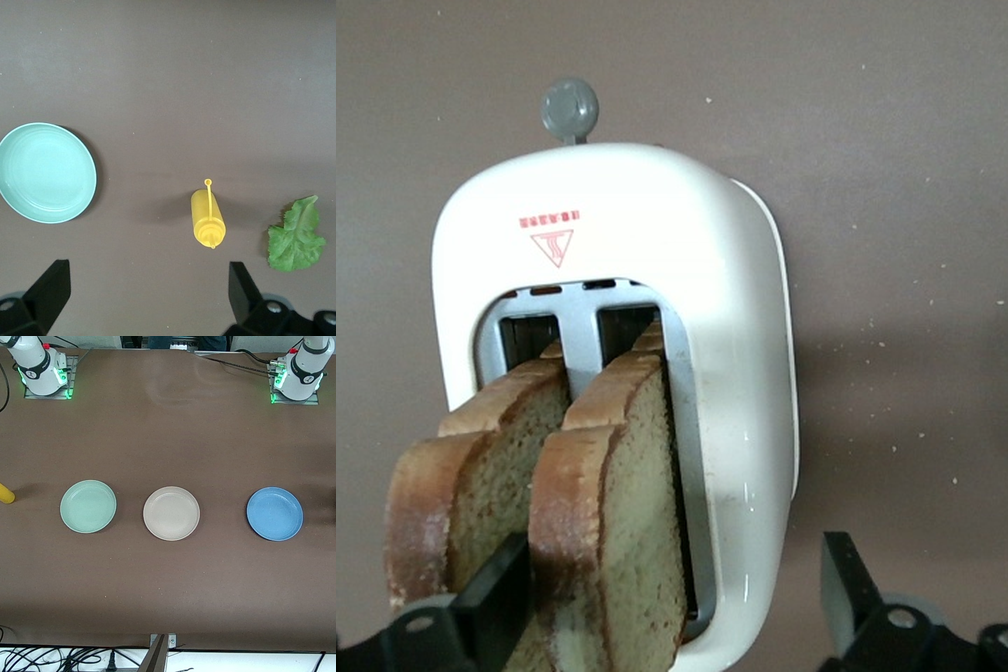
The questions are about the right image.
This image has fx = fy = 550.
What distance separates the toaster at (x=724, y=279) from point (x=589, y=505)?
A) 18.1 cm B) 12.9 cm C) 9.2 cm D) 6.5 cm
C)
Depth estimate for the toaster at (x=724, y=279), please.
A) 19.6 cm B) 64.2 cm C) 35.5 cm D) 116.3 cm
A)
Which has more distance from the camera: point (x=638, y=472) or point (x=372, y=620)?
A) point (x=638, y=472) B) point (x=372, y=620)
B)
